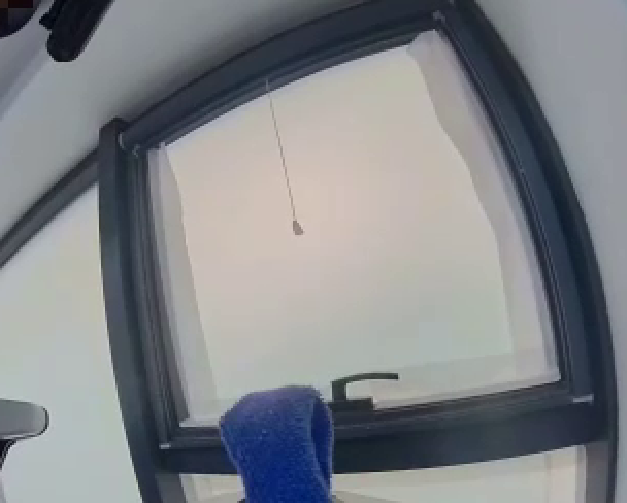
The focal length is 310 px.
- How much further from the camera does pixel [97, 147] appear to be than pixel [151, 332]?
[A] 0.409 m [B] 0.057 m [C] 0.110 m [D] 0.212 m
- [D] 0.212 m
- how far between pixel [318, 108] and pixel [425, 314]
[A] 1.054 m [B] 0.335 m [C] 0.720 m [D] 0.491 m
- [D] 0.491 m
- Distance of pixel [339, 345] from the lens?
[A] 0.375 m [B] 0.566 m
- [B] 0.566 m
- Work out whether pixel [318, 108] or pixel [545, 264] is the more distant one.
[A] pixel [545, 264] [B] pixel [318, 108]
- [B] pixel [318, 108]
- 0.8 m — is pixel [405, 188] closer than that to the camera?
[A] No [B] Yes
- [B] Yes
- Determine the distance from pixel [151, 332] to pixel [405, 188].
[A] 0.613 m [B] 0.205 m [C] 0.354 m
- [A] 0.613 m
